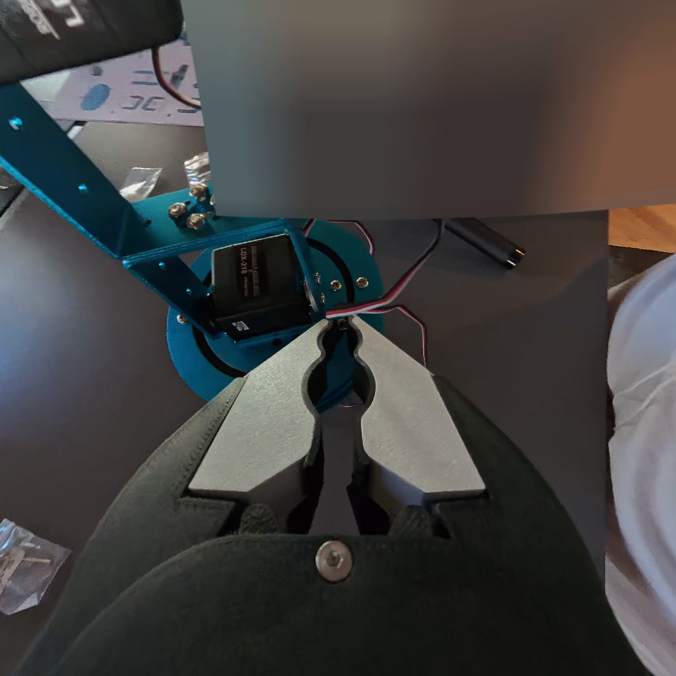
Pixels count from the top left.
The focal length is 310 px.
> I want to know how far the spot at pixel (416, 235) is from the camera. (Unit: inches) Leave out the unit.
10.4
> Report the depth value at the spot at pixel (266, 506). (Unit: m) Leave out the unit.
0.060
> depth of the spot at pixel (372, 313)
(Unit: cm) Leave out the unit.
15.8
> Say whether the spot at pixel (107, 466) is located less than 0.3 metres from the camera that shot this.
Yes
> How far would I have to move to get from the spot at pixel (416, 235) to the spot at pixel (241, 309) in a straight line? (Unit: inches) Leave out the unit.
7.2
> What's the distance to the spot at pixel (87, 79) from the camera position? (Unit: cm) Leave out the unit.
42.9
